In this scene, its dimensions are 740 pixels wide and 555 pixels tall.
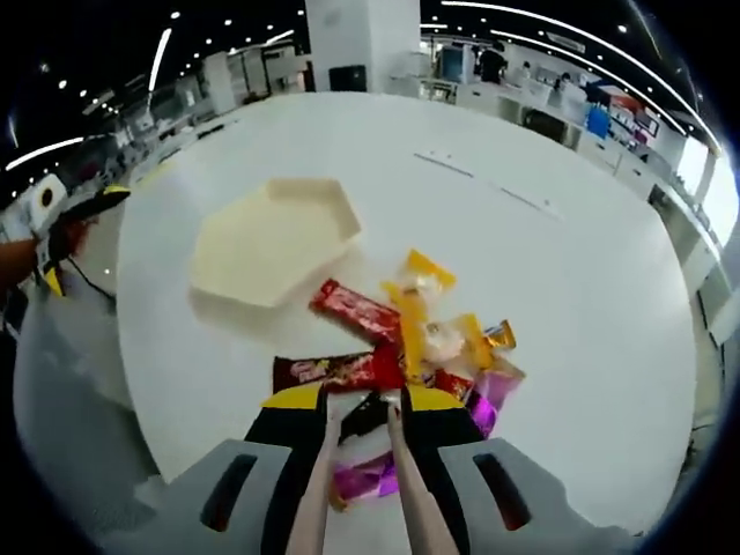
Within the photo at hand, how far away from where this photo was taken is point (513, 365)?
6.31 inches

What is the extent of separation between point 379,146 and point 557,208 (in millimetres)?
366

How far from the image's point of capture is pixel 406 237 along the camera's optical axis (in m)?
0.273

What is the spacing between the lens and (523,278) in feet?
0.744

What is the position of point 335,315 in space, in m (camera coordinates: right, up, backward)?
(-0.025, -0.031, -0.209)

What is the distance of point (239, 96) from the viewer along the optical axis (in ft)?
12.797

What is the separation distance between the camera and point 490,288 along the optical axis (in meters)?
0.222

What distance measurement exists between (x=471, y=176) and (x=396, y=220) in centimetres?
19.0

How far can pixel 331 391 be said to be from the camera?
169mm

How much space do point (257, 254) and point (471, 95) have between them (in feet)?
7.659

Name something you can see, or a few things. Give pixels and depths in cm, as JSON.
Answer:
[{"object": "yellow packet", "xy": [421, 275], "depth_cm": 22.0}, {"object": "dark red bar", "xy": [335, 374], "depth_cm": 16.9}, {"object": "cream hexagonal tray", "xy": [274, 238], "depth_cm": 28.0}, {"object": "purple packet", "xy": [370, 478], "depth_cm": 11.7}]

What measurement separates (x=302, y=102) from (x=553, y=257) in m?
1.224

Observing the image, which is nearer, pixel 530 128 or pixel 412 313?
pixel 412 313

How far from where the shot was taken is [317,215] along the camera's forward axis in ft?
0.984

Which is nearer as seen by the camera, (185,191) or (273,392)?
(273,392)

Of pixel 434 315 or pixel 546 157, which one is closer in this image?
pixel 434 315

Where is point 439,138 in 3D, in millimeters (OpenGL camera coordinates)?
(174, 330, -487)

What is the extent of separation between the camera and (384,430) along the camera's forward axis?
0.497 feet
